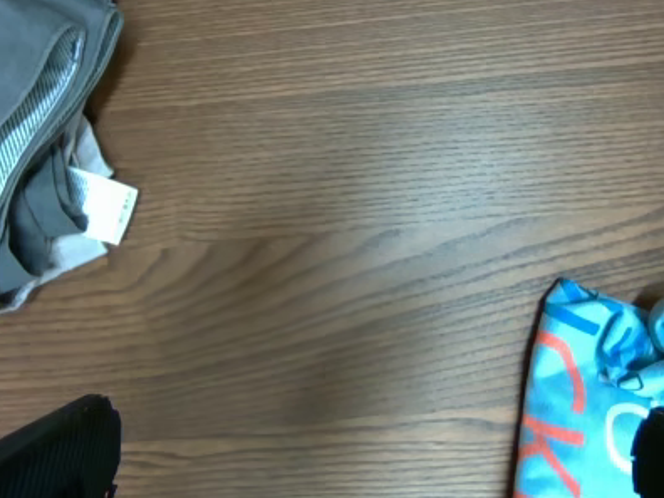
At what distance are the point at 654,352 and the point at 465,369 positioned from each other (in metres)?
0.114

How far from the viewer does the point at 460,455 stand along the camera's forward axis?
346 mm

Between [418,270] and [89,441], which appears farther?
[418,270]

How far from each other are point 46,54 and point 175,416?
0.729ft

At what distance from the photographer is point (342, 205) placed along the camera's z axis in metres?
0.349

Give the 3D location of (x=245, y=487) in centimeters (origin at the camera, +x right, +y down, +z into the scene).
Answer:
(-5.4, 15.2, 35.7)

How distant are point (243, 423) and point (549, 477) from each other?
0.621 feet

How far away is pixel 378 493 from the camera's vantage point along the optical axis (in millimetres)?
350

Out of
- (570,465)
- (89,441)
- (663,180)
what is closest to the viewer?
(89,441)

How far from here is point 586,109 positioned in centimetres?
33.6

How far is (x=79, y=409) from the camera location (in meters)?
0.089

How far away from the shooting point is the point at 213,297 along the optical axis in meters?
0.356

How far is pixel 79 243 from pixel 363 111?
193mm

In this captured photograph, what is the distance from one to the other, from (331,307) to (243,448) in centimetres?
10.6

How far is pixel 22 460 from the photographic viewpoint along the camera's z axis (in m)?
0.075

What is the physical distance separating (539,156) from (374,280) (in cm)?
13.3

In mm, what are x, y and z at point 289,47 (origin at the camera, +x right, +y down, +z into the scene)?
(-27, -129, 350)

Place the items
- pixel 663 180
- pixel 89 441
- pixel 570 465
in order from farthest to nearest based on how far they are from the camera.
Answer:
pixel 663 180
pixel 570 465
pixel 89 441

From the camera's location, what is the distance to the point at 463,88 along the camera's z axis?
342mm

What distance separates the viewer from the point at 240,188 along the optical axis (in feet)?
1.160

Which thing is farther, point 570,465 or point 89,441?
point 570,465

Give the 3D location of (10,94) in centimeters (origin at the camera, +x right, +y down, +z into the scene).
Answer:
(-15.7, -7.6, 27.8)
